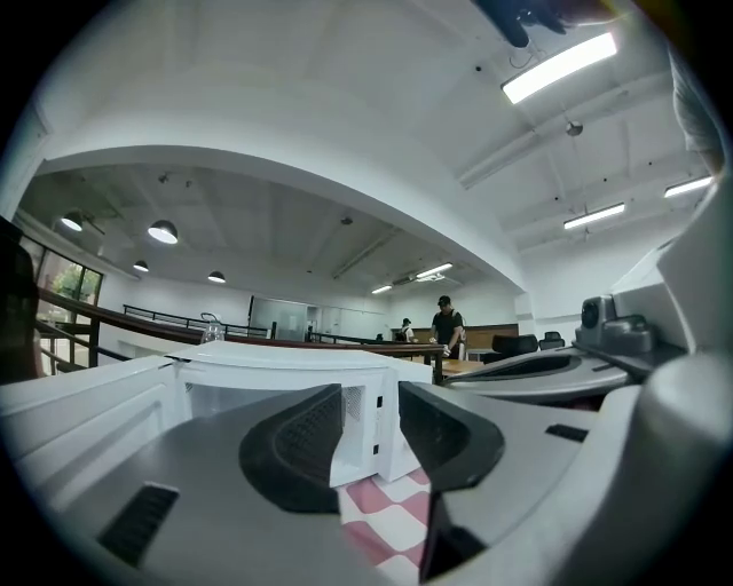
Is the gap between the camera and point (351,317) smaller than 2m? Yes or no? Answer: No.
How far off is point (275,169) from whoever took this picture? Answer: Roughly 1.00m.
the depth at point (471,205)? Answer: Roughly 2.35m.
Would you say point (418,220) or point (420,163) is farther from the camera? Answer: Point (420,163).
